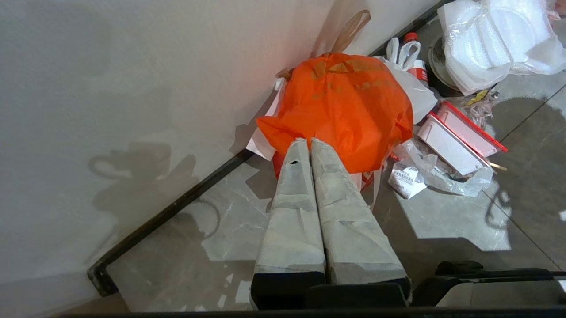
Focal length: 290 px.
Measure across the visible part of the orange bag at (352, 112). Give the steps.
Physical size ≈ 24.8 cm
Edges: (261, 117), (412, 110)
Size in the image = sqrt((412 - 261)^2 + (117 - 110)^2) = 151 px
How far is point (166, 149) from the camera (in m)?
0.45
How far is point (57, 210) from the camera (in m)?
0.39
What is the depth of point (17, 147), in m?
0.27
